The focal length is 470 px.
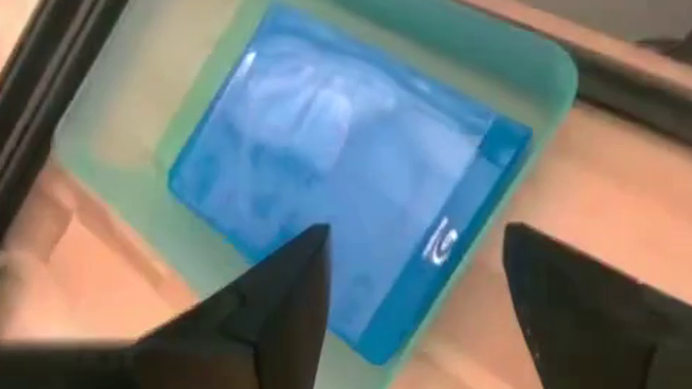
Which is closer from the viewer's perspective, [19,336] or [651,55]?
[651,55]

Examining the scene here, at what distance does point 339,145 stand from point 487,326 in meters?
0.13

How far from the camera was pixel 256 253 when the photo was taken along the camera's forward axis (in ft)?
0.96

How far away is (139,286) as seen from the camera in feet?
1.12

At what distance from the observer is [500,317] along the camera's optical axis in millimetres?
243

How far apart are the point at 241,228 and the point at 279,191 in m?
0.04

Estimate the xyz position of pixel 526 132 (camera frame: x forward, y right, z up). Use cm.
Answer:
(23.2, 9.3, 3.2)

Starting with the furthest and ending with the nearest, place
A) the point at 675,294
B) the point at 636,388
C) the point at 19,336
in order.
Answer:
the point at 19,336
the point at 675,294
the point at 636,388

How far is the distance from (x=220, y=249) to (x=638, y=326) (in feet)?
0.94

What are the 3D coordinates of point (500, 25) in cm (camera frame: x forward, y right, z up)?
(21.0, 7.3, 8.0)

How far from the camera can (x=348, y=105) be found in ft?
0.92

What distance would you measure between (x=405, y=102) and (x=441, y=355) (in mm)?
142

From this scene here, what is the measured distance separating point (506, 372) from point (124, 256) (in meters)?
0.27

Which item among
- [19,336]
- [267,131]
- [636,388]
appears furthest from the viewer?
[19,336]

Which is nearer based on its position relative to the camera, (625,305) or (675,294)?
(625,305)

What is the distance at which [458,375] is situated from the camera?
248 mm

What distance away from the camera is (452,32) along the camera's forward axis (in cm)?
24.2

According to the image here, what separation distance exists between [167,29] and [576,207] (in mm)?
313

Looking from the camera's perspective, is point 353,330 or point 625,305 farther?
point 353,330

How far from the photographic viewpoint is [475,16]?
21.9 centimetres

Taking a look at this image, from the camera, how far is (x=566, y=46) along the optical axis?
233 mm

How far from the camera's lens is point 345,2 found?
0.28m

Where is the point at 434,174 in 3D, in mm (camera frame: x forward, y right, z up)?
(253, 49, 11)
